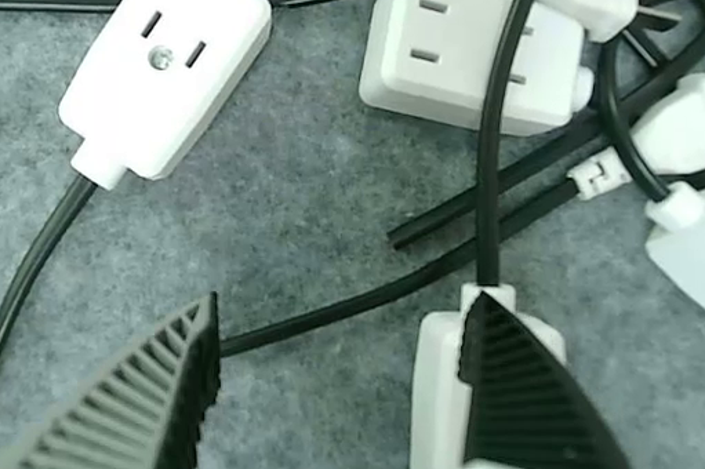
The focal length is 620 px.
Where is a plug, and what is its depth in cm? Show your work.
Pixel: (186, 31)
Endpoints: (99, 35), (215, 113)
Span in pixels = sqrt((215 - 99)^2 + (113 - 35)^2) = 140 px
Actual span: about 2.6 cm
Distance = focal length * actual span / span in pixels = 620 * 2.6 / 140 = 11.5 cm
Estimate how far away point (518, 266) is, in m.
0.137
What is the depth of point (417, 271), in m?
0.134
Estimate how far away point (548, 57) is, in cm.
12.7
